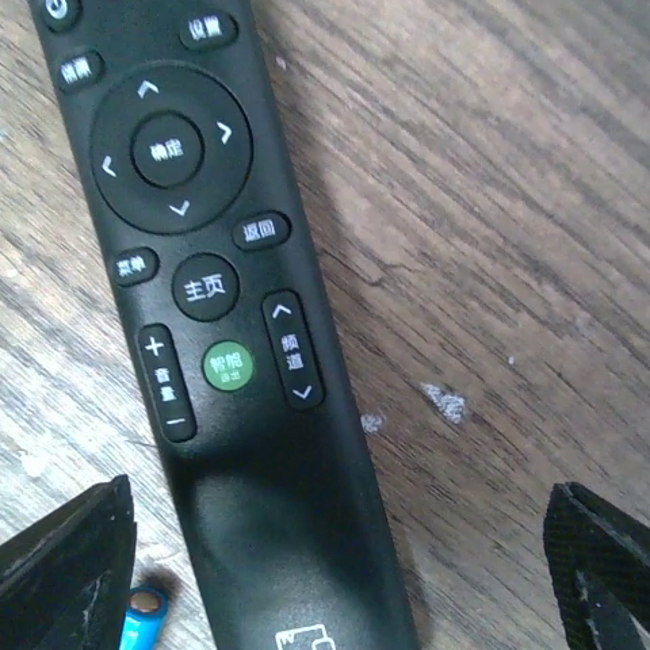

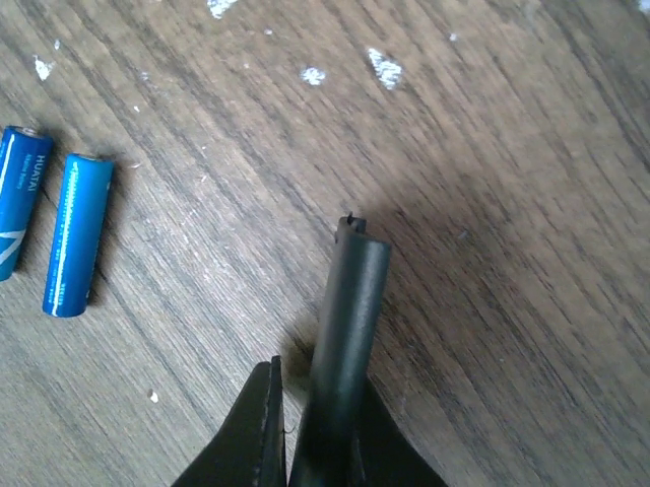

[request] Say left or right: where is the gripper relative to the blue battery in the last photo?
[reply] Right
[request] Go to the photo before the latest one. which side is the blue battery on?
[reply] Left
